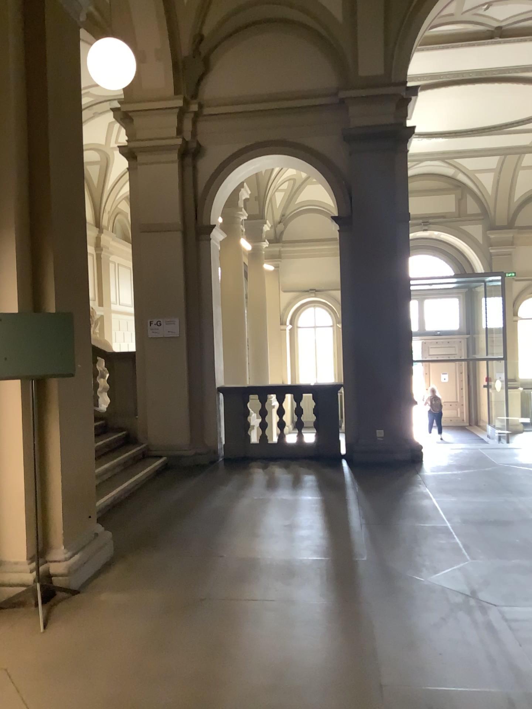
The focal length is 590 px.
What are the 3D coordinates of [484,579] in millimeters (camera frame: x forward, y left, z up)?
(3756, -1403, -1481)

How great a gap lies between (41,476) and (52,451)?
17cm

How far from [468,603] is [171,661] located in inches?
68.0

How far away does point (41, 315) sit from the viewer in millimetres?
3664

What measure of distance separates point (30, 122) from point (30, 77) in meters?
0.29

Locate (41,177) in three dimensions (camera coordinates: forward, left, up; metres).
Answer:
(3.88, 1.47, 1.12)

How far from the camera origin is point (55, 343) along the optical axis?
3.63 meters

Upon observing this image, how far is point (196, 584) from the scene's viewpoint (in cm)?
381

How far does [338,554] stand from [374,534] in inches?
19.4

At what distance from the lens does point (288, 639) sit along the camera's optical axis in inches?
122

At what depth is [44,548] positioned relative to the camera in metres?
3.81

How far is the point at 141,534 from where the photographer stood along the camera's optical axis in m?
4.78

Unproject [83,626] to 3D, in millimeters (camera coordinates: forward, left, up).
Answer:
(3285, 1013, -1558)

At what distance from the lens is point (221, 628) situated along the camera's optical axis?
127 inches

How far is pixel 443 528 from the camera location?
468 cm

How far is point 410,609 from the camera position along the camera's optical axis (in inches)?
133
